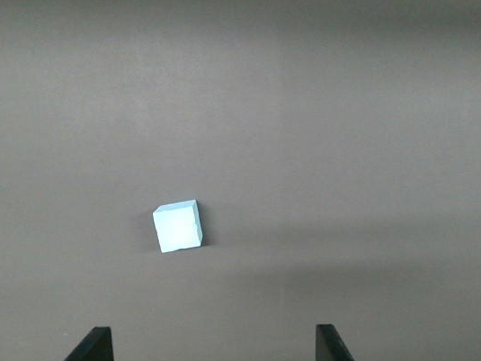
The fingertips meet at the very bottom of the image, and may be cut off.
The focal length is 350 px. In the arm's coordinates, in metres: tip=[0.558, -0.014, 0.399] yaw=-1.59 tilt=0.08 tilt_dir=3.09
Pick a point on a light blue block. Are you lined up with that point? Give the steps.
Light blue block: at (177, 221)
Where the gripper would land: (231, 212)
Offset right in the image ≈ -0.078 m
Offset up in the image ≈ -0.002 m
Image right, in the arm's axes = (cos(yaw), sin(yaw)) = (cos(-1.59), sin(-1.59)) = (-0.019, -1.000)
Image up, in the arm's axes = (-sin(yaw), cos(yaw)) = (1.000, -0.019)
Move = offset right × image right + offset up × image up = -0.078 × (-0.019, -1.000) + (-0.002) × (1.000, -0.019) = (-0.001, 0.078) m
New position = tip + move = (0.558, -0.014) + (-0.001, 0.078) = (0.557, 0.064) m
Distance to move = √((-0.001)² + 0.078²) = 0.078 m
Lined up (within 0.02 m)? 0.078 ≥ 0.02, so no
